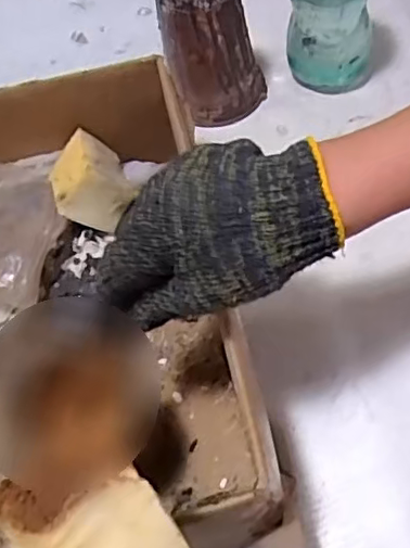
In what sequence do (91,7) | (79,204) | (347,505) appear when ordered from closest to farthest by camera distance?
(347,505), (79,204), (91,7)

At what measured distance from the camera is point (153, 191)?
312 mm

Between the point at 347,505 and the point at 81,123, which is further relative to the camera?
the point at 81,123

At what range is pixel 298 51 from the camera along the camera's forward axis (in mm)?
555

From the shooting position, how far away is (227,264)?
298mm

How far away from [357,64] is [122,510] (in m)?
0.442

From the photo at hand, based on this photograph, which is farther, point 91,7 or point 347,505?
point 91,7

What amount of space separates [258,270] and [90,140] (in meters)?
0.237

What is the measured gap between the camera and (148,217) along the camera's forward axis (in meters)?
0.304

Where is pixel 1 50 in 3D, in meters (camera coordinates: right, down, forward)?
(-0.214, -0.239, 0.680)

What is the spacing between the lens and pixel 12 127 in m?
0.497

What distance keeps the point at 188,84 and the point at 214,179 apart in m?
0.271

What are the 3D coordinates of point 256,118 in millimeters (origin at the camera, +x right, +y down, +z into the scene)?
(48, -144, 576)

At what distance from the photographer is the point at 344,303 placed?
1.604 ft

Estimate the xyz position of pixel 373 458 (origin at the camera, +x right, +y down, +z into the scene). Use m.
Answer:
(0.113, 0.121, 0.434)

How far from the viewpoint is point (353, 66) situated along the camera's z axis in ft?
1.806

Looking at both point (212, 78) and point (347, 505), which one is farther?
point (212, 78)

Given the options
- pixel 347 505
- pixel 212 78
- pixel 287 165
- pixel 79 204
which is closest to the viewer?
pixel 287 165

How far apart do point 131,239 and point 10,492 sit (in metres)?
0.115

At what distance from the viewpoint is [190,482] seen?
436 millimetres

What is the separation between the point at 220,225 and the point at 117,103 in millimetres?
243

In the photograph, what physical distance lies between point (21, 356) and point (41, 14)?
462mm

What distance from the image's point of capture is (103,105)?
49.6 centimetres
